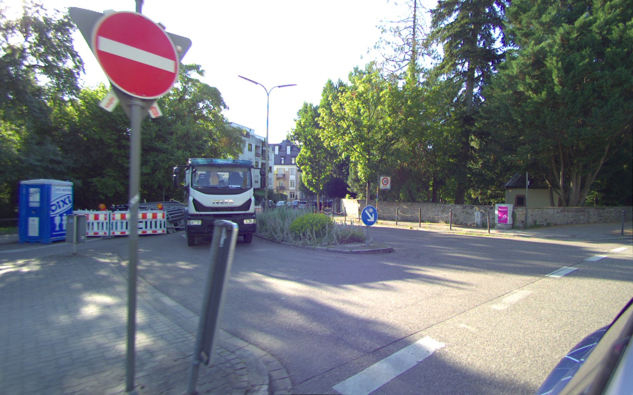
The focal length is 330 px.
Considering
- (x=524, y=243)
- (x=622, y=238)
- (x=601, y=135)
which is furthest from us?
(x=601, y=135)

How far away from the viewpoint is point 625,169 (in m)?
23.9

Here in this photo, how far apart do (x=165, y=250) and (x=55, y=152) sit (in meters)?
11.2

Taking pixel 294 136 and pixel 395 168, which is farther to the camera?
pixel 294 136

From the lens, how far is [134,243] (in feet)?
38.2

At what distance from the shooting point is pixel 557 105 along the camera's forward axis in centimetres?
1751

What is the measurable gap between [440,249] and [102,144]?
62.1 feet

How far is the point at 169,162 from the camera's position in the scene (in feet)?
64.2

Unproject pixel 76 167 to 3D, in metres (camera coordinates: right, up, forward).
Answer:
(-14.51, 1.54, 20.11)

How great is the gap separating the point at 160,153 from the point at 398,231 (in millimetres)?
14552

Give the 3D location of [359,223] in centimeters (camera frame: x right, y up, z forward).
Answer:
(167, -102, 1167)

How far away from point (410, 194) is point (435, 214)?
2.40 metres

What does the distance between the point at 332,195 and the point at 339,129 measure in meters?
23.3

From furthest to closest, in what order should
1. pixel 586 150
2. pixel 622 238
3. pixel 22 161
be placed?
1. pixel 586 150
2. pixel 22 161
3. pixel 622 238

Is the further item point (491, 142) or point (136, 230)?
point (491, 142)

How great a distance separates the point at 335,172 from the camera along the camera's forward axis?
43727 millimetres

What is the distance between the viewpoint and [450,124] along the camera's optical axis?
78.6ft

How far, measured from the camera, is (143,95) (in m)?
2.34

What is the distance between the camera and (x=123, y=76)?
89.1 inches

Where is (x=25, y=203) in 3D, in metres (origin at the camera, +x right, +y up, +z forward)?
(-10.46, -0.33, 11.95)

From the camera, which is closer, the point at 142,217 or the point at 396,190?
the point at 142,217

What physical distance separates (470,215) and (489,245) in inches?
355

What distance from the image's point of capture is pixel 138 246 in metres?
10.9
